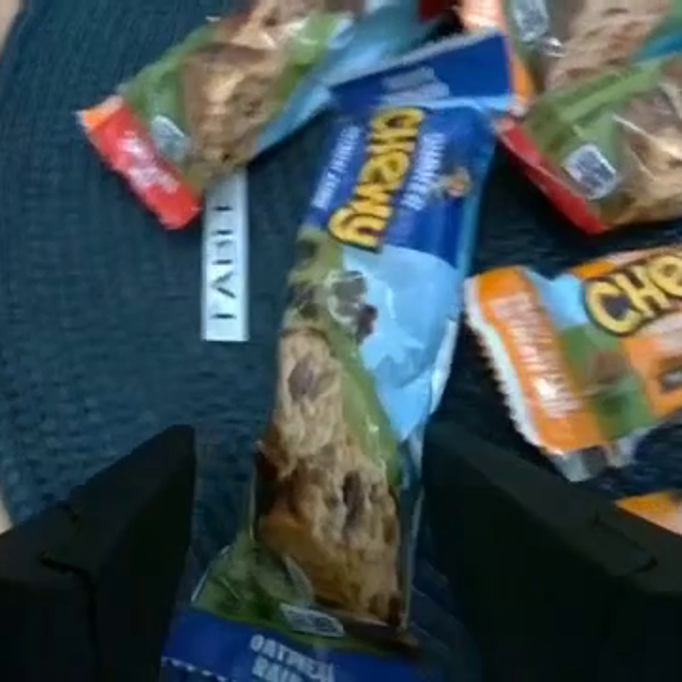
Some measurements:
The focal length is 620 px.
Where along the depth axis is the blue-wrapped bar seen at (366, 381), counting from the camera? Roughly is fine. About 4 inches
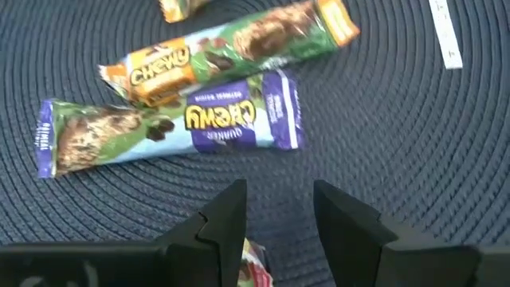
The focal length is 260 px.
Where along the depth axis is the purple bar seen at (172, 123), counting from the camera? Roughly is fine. About 5 inches
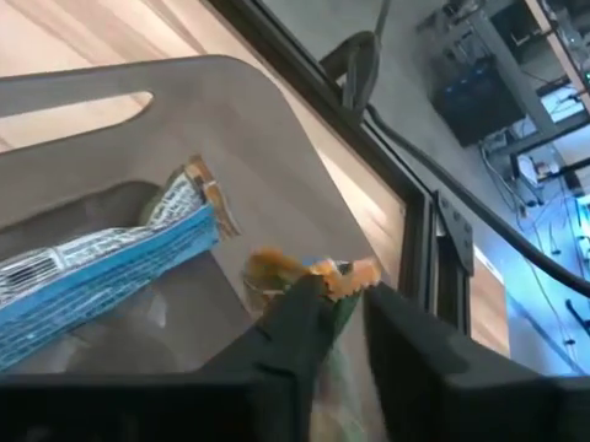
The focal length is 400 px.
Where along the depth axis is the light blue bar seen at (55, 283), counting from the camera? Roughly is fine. About 5 inches
